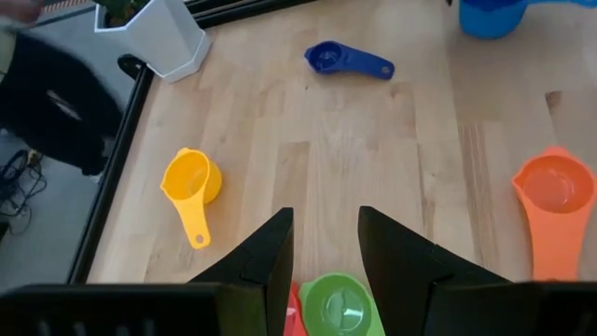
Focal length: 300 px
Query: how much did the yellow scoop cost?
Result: can't tell from a photo
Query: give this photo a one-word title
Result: scoops
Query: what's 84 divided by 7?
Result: it's 12
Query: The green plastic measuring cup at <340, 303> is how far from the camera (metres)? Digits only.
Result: 0.315
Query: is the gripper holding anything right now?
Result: no, its jaws look open and empty
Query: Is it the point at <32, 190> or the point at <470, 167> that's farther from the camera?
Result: point at <32, 190>
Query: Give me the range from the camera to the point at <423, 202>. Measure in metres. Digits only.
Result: 0.347
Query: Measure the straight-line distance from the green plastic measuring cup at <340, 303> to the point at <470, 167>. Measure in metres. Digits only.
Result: 0.211
